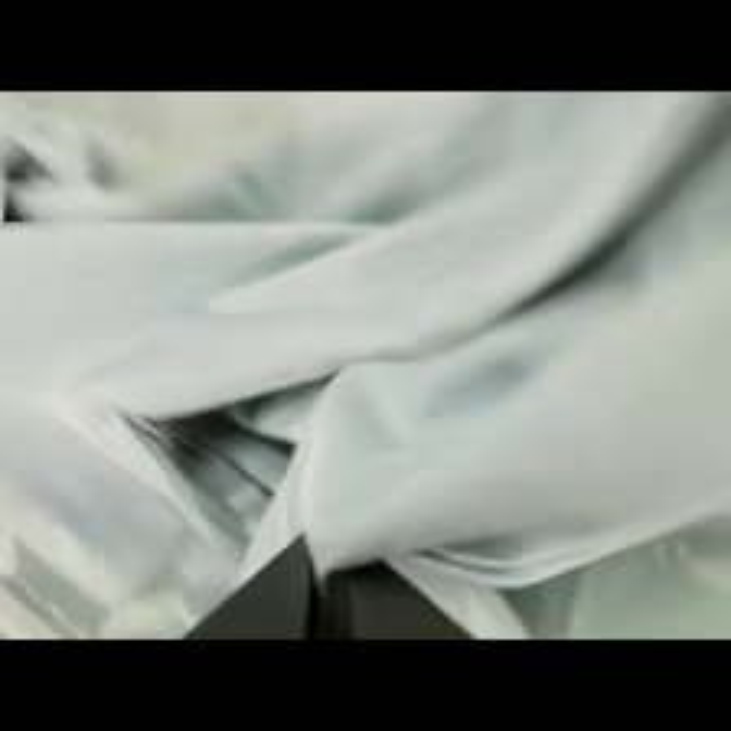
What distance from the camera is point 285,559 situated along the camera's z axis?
17.2cm

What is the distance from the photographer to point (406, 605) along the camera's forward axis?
145 millimetres

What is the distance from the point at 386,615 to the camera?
0.141m
